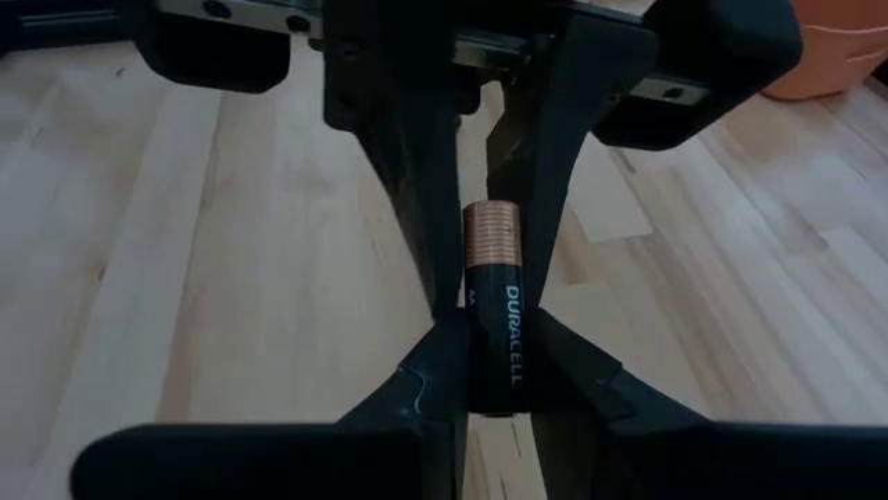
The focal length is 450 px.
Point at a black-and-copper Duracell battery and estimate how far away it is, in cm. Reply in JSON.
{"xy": [491, 221], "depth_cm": 10.4}
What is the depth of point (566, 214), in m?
0.277
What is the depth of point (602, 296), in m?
0.242
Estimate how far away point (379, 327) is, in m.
0.232
